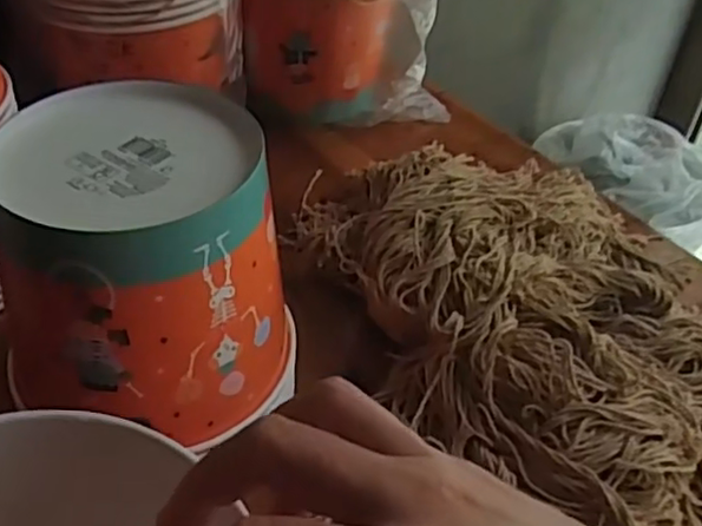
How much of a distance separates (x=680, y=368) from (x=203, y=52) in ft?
1.307

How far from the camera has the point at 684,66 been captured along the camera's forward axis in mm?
1440

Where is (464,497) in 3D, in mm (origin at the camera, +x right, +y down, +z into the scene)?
(30, 63, 207)

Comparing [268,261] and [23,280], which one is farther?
[268,261]

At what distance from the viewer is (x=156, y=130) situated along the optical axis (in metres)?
0.371

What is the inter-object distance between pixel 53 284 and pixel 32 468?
79mm

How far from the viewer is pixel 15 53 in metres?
0.570

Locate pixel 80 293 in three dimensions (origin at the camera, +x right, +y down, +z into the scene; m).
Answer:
(-0.116, 0.013, 0.315)

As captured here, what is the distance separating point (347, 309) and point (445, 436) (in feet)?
0.443

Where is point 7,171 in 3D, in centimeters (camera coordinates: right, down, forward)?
(-15.4, -4.1, 32.7)

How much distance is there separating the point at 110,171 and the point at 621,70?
4.055 ft

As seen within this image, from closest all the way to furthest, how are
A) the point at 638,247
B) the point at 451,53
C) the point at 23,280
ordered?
1. the point at 23,280
2. the point at 638,247
3. the point at 451,53

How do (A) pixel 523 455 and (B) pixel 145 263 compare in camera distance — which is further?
(A) pixel 523 455

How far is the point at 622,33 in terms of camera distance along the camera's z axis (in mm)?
1334

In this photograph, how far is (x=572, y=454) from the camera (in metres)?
0.379

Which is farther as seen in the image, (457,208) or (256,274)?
(457,208)

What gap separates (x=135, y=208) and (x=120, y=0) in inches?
10.33

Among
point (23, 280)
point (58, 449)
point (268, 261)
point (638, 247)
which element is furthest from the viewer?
point (638, 247)

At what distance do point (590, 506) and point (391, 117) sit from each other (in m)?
0.418

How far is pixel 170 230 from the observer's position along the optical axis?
0.310 metres

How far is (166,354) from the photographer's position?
0.341 meters

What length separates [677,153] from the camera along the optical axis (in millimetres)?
1169

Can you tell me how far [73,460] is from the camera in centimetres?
30.2
